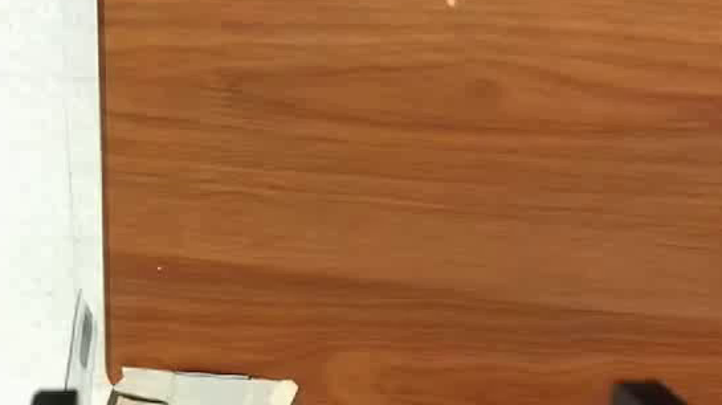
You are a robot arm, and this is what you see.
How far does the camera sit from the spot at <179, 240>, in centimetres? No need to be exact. It's 60 centimetres away.
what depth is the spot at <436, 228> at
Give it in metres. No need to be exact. That's 0.60 metres.
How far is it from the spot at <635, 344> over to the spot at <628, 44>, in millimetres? About 181 millimetres.
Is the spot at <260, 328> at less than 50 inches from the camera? yes
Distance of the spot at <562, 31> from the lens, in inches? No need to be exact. It's 22 inches away.
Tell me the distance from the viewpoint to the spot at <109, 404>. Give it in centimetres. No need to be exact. Somewhere near 64 centimetres.
